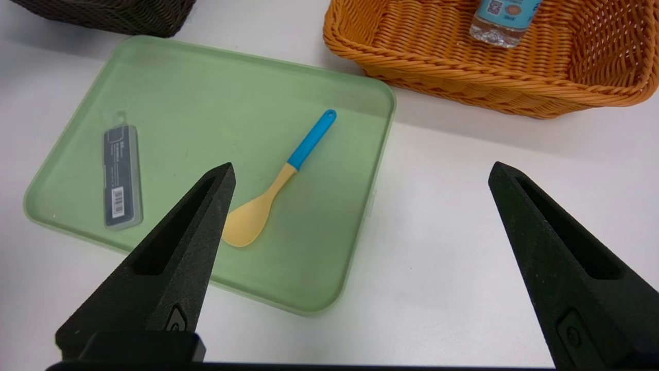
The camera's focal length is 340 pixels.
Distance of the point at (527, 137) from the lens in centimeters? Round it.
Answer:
Roughly 36 cm.
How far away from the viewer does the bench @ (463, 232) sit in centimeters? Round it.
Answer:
Roughly 33 cm.
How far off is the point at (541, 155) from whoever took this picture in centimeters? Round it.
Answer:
Roughly 35 cm.
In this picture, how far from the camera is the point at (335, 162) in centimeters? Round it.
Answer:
Roughly 37 cm.
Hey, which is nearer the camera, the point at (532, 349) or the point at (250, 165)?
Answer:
The point at (532, 349).
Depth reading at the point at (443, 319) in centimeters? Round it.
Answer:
Roughly 31 cm.
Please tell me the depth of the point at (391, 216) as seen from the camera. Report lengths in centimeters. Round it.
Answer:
Roughly 34 cm.
